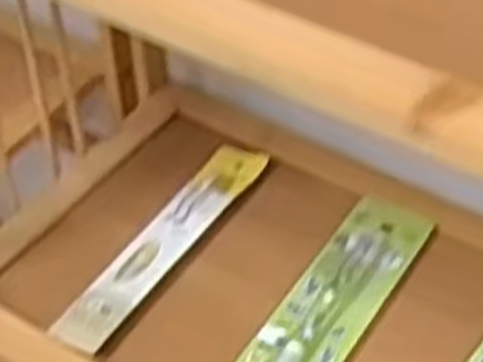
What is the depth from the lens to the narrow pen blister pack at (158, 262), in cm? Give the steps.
Opposite edges: (251, 150), (69, 347)
True size across the line of sight: about 15.4 cm
Size in pixels = sqrt((251 - 69)^2 + (347 - 150)^2) = 268 px
Focal length: about 1110 px
Depth = focal length * true size / size in pixels = 1110 * 15.4 / 268 = 63.8 cm
